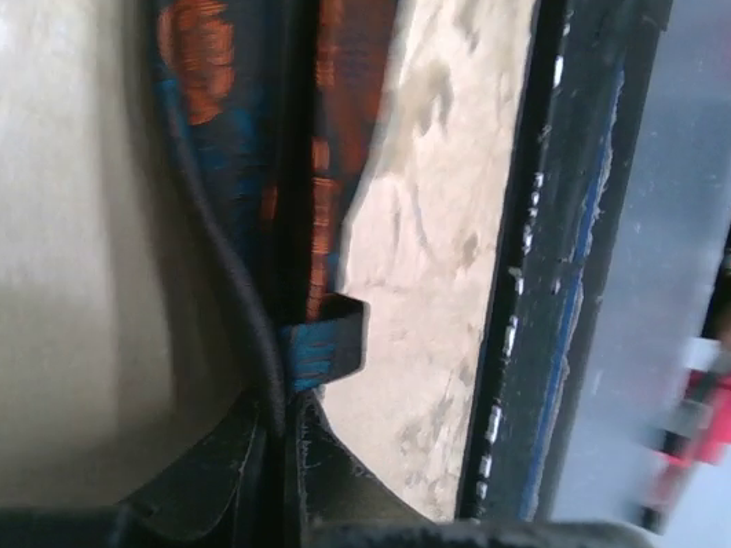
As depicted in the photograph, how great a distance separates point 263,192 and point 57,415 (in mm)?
62

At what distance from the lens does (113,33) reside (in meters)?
0.106

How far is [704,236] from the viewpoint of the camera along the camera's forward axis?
0.593 metres

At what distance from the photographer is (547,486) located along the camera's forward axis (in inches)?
15.14

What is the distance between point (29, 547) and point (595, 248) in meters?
0.344

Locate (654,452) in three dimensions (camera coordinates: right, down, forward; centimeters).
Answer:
(32.3, 20.1, 68.9)

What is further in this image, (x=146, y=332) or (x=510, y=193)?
(x=510, y=193)

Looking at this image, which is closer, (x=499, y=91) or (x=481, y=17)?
(x=481, y=17)

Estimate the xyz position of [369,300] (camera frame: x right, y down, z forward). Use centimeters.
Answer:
(0.1, 0.9, 19.3)

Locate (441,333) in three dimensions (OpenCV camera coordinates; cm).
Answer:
(2.9, 2.4, 23.8)

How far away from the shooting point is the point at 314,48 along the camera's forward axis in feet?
0.430

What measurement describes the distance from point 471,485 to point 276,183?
222 mm

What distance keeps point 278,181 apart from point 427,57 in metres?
0.085

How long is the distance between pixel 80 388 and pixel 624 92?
11.76 inches

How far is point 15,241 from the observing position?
0.100m

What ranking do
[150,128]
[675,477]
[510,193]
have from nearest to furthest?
[150,128] → [510,193] → [675,477]

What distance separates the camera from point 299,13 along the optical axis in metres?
0.126

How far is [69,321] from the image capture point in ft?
0.364

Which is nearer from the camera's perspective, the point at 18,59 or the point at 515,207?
the point at 18,59

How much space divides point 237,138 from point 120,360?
2.08 inches

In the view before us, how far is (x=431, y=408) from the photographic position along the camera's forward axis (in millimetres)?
247

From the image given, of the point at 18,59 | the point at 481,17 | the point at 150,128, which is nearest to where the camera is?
the point at 18,59

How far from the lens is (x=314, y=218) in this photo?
0.132m
